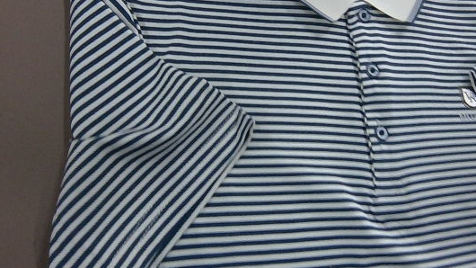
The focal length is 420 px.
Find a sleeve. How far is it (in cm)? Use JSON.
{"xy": [159, 137], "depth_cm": 27.1}
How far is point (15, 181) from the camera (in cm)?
24.7
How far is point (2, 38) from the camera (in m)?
0.268
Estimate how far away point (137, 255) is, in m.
0.246
